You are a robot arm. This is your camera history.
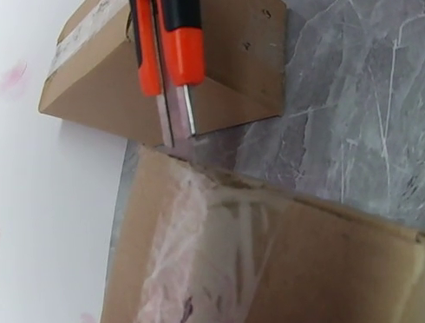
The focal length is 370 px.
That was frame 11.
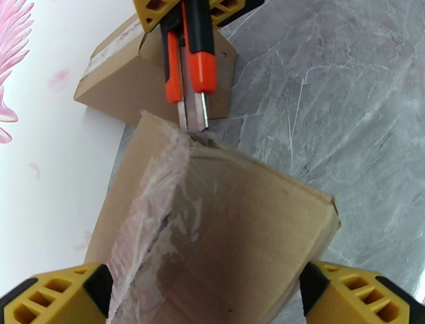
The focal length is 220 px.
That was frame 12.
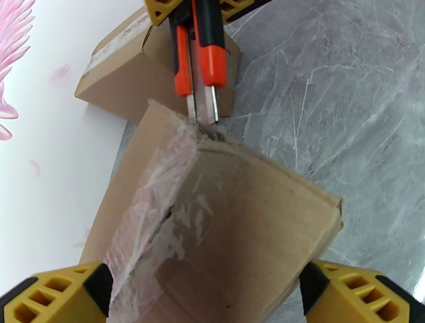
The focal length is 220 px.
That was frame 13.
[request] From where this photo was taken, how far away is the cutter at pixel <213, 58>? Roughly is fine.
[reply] approximately 10 cm
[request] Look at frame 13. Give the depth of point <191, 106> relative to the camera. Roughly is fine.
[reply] approximately 11 cm
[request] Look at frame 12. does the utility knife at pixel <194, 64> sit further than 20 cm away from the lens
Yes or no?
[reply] no
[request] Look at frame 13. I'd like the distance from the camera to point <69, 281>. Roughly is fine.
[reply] approximately 7 cm
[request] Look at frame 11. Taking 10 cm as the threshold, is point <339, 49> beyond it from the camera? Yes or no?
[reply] yes
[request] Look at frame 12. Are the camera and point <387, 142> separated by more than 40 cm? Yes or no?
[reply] no
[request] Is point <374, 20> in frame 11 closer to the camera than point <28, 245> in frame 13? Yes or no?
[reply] yes
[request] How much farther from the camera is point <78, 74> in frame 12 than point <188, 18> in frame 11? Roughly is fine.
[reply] 28 cm
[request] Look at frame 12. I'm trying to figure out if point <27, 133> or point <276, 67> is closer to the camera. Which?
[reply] point <276, 67>
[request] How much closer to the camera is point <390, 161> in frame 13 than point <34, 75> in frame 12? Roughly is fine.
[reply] 15 cm
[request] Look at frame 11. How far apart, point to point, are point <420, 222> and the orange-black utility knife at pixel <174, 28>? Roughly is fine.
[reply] approximately 20 cm
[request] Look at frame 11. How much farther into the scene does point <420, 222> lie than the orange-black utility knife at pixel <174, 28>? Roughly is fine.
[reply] approximately 9 cm
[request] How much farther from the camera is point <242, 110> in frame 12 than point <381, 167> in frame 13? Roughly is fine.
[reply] 13 cm
